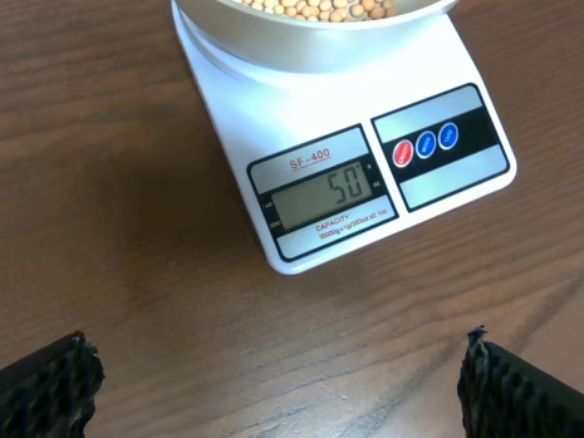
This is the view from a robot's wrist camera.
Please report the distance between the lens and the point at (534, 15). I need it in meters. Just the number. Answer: 0.273
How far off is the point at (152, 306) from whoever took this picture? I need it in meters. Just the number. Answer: 0.214
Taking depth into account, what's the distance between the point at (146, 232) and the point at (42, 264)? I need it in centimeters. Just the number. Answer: 5.7
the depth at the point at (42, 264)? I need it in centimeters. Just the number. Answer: 21.3
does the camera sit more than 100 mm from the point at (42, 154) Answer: Yes
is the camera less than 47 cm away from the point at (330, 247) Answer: Yes
